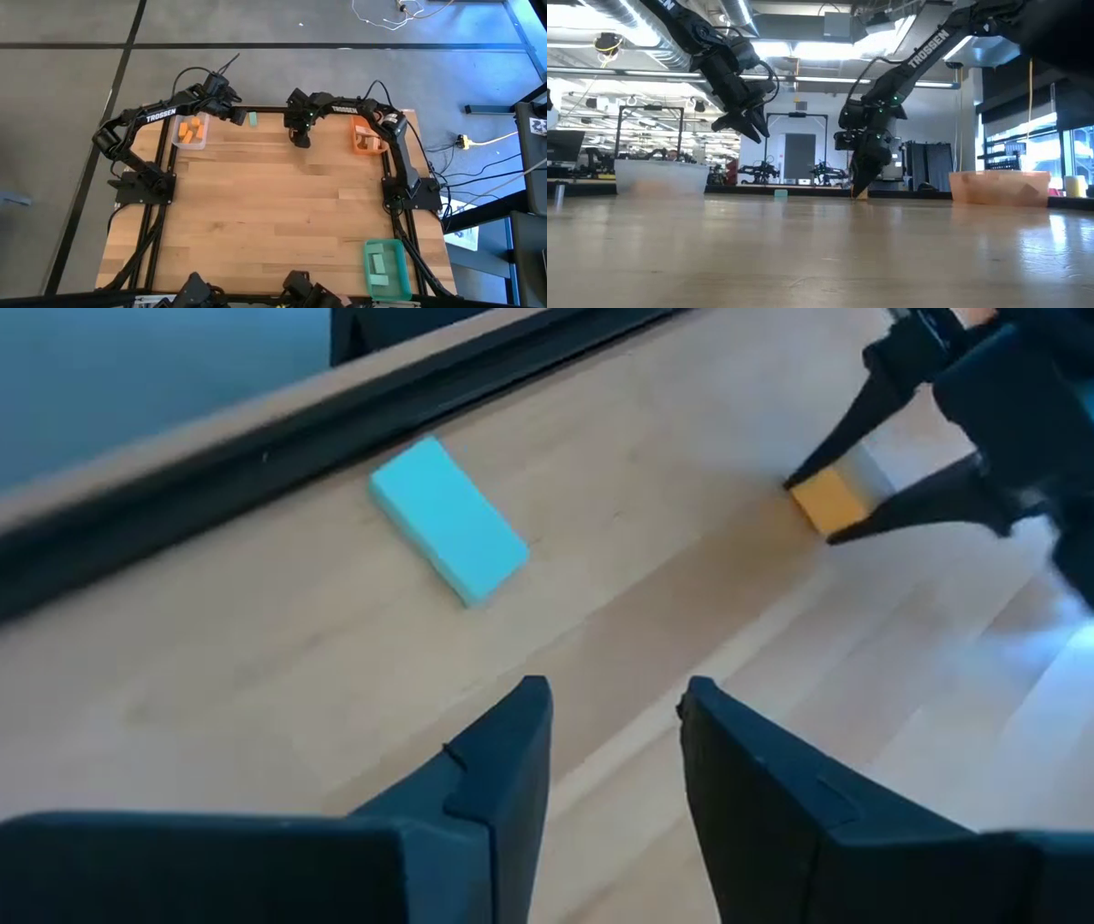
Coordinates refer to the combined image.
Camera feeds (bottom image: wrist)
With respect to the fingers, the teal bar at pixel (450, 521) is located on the left.
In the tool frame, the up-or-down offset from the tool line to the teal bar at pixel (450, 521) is 0.7 centimeters up.
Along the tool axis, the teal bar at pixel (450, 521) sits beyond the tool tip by 12.6 centimeters.
